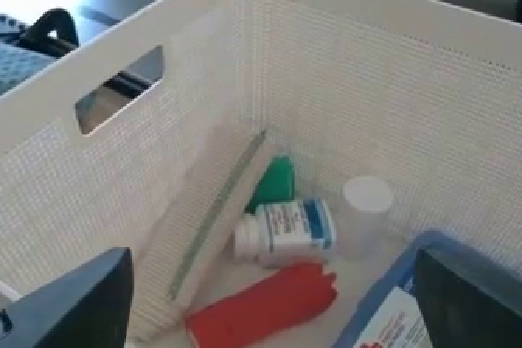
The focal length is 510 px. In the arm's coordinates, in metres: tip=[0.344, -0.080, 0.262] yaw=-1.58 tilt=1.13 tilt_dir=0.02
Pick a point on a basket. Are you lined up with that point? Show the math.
Basket: at (210, 97)
Where the gripper would land if it went straight down: below the image
Gap right in the image: about -0.041 m
Gap up in the image: about 0.268 m
Image right, in the arm's axes = (cos(yaw), sin(yaw)) = (cos(-1.58), sin(-1.58)) = (-0.009, -1.000)
Image up, in the arm's axes = (-sin(yaw), cos(yaw)) = (1.000, -0.009)
Move = gap right * image right + gap up * image up = -0.041 * (-0.009, -1.000) + 0.268 * (1.000, -0.009) = (0.268, 0.039) m
New position = tip + move = (0.344, -0.080) + (0.268, 0.039) = (0.612, -0.041) m
Distance to move = sqrt(0.268^2 + 0.039^2) = 0.271 m
Lined up (within 0.02 m)? 0.271 >= 0.02, so no
